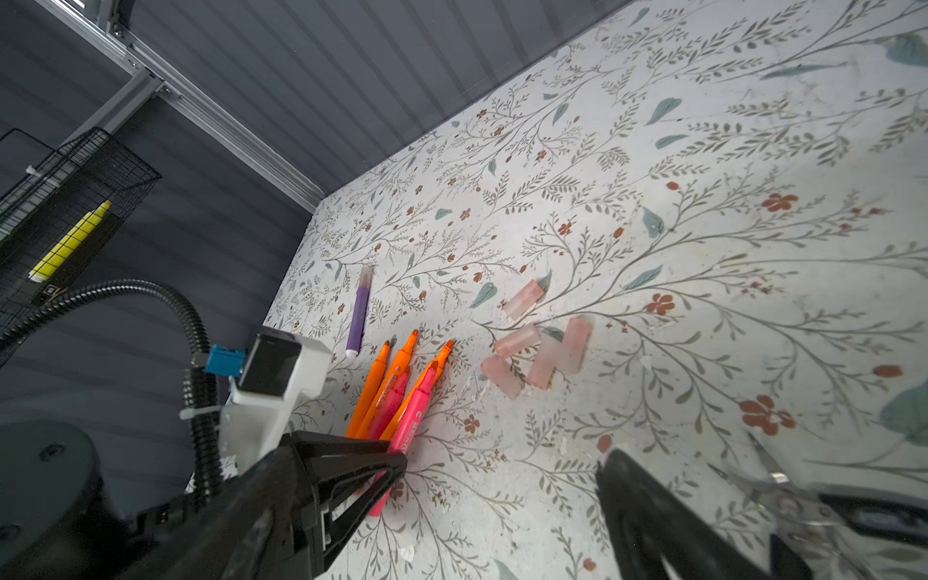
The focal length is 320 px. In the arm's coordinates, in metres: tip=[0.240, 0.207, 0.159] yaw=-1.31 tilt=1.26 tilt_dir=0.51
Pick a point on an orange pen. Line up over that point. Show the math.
Orange pen: pixel (378, 367)
Going straight down, the gripper lands at: (608, 527)
Error right in the image ≈ -0.196 m
Error up in the image ≈ 0.145 m
Image right, in the arm's axes = (cos(yaw), sin(yaw)) = (cos(-1.31), sin(-1.31)) = (0.258, -0.966)
Image up, in the arm's axes = (-sin(yaw), cos(yaw)) = (0.966, 0.258)
Move = error right × image right + error up × image up = -0.196 × (0.258, -0.966) + 0.145 × (0.966, 0.258) = (0.090, 0.227) m
New position = tip + move = (0.240, 0.207) + (0.090, 0.227) = (0.330, 0.434) m
Length of the move = √(0.090² + 0.227²) = 0.244 m
Lined up already (within 0.02 m)? 0.244 ≥ 0.02, so no
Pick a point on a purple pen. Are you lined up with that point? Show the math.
Purple pen: pixel (355, 331)
Going straight down, the gripper lands at: (608, 527)
Error right in the image ≈ -0.250 m
Error up in the image ≈ 0.208 m
Image right, in the arm's axes = (cos(yaw), sin(yaw)) = (cos(-1.31), sin(-1.31)) = (0.258, -0.966)
Image up, in the arm's axes = (-sin(yaw), cos(yaw)) = (0.966, 0.258)
Move = error right × image right + error up × image up = -0.250 × (0.258, -0.966) + 0.208 × (0.966, 0.258) = (0.136, 0.295) m
New position = tip + move = (0.240, 0.207) + (0.136, 0.295) = (0.376, 0.502) m
Length of the move = √(0.136² + 0.295²) = 0.325 m
Lined up (within 0.02 m)? 0.325 ≥ 0.02, so no
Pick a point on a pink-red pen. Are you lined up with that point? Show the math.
Pink-red pen: pixel (401, 442)
Going straight down, the gripper lands at: (608, 527)
Error right in the image ≈ -0.136 m
Error up in the image ≈ 0.058 m
Image right, in the arm's axes = (cos(yaw), sin(yaw)) = (cos(-1.31), sin(-1.31)) = (0.258, -0.966)
Image up, in the arm's axes = (-sin(yaw), cos(yaw)) = (0.966, 0.258)
Move = error right × image right + error up × image up = -0.136 × (0.258, -0.966) + 0.058 × (0.966, 0.258) = (0.021, 0.146) m
New position = tip + move = (0.240, 0.207) + (0.021, 0.146) = (0.261, 0.353) m
Length of the move = √(0.021² + 0.146²) = 0.148 m
Lined up (within 0.02 m)? 0.148 ≥ 0.02, so no
